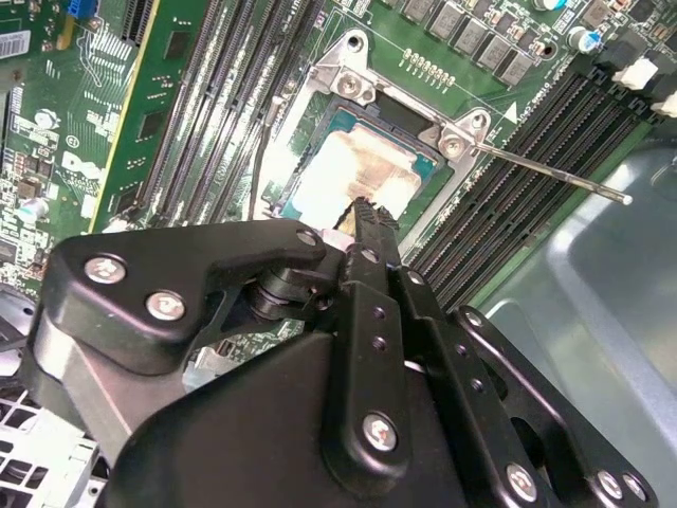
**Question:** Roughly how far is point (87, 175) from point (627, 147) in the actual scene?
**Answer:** That's roughly 22.4 cm.

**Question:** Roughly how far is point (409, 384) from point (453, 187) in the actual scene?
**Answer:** That's roughly 11.2 cm.

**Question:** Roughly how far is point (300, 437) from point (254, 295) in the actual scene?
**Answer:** That's roughly 5.0 cm.

